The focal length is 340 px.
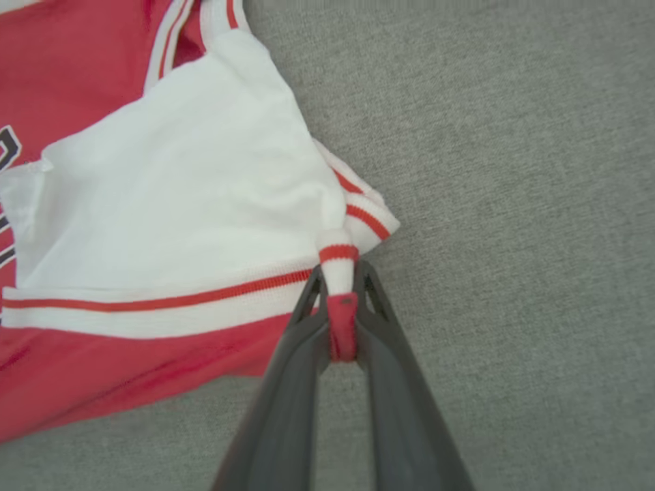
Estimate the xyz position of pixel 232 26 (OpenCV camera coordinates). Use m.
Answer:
(-0.041, -0.094, 0.143)

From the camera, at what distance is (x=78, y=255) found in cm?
14.1

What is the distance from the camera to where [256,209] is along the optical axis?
0.12 meters

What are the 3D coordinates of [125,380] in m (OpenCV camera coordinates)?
(-0.082, 0.055, 0.135)

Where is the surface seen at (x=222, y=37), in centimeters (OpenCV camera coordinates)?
(-4.5, -8.8, 14.1)

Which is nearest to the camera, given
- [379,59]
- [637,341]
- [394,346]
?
[394,346]

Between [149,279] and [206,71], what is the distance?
3.42 inches

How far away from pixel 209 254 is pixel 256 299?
0.03m

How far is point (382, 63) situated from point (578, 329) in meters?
0.13

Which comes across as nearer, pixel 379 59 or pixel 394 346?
pixel 394 346

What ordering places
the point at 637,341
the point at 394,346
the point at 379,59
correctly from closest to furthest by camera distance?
the point at 394,346 → the point at 637,341 → the point at 379,59

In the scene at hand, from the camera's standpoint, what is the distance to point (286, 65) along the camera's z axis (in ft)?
0.49

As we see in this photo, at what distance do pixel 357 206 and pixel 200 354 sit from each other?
0.267ft

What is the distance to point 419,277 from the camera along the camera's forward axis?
128mm

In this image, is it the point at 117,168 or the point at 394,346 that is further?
the point at 117,168

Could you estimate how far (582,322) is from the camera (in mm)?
117

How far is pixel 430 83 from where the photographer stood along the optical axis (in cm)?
13.6

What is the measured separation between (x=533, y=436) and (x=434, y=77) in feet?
0.46

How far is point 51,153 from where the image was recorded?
148mm

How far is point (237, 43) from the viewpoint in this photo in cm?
13.8

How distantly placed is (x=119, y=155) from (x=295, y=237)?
3.53 inches

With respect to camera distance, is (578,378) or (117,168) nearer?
(578,378)

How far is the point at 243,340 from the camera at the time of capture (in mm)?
123
